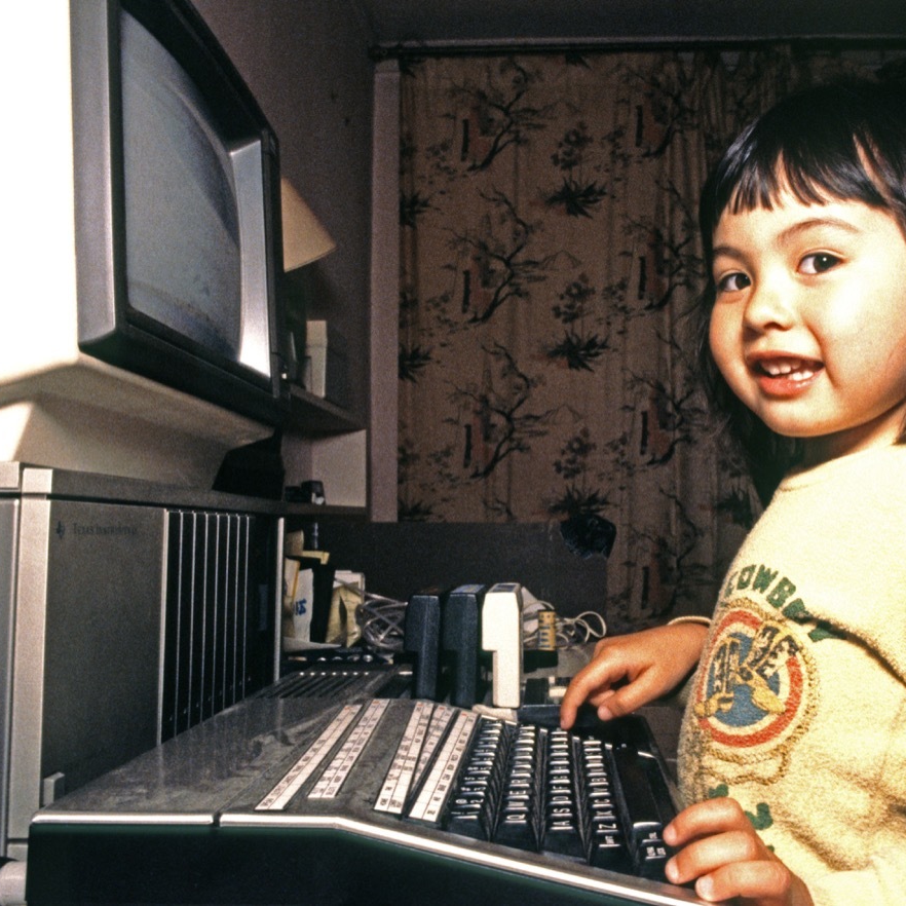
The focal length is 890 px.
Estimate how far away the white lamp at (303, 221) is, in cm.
143.8
